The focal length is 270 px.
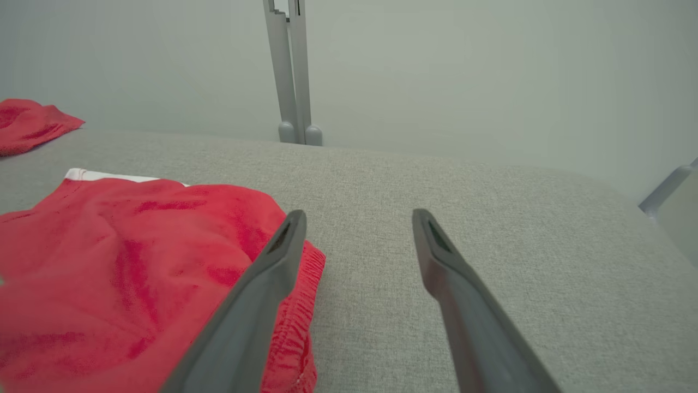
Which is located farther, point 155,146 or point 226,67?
point 226,67

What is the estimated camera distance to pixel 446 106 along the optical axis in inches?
22.53

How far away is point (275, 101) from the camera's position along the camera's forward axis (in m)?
0.624

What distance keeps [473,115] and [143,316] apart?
626 millimetres

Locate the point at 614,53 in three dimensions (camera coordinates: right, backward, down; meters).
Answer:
(0.492, -0.472, -0.264)

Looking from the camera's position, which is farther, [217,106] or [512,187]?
[217,106]

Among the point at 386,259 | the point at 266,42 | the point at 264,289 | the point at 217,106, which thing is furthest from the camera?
the point at 217,106

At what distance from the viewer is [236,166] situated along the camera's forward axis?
1.038ft

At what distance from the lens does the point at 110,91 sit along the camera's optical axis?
2.121 feet

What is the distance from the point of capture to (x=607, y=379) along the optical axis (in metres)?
0.171

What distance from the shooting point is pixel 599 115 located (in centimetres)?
55.0

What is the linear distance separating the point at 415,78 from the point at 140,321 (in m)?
0.563

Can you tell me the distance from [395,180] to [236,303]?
26.6cm

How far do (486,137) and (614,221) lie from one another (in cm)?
35.6

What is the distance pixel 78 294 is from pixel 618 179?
3.187ft

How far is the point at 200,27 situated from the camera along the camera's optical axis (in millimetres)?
531

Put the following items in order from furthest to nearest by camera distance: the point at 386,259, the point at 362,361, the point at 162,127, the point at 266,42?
the point at 162,127
the point at 266,42
the point at 386,259
the point at 362,361

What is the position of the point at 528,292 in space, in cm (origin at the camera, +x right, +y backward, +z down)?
(14.6, -21.6, 7.9)

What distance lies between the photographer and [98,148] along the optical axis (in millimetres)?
334

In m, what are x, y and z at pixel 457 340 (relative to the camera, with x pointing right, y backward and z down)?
(0.027, -0.067, 0.036)

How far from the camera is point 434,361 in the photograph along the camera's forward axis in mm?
175

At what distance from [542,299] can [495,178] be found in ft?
0.543

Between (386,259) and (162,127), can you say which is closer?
(386,259)
